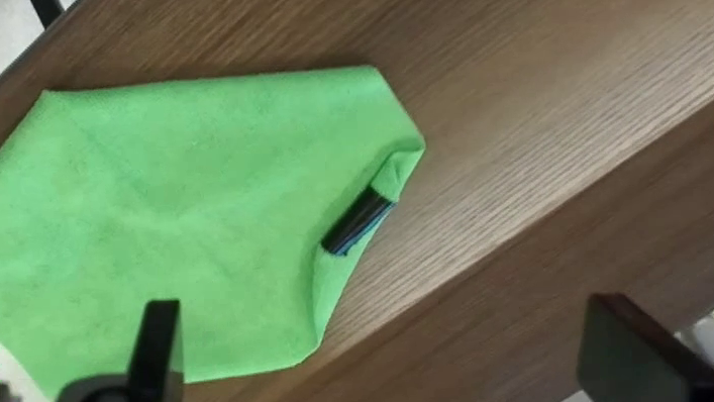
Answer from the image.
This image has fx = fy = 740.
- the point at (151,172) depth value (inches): 16.1
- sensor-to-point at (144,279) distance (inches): 17.4
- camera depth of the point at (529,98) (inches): 17.2
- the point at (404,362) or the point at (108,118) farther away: point at (404,362)
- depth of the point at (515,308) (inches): 19.8
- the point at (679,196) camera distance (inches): 19.0
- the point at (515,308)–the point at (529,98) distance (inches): 5.7
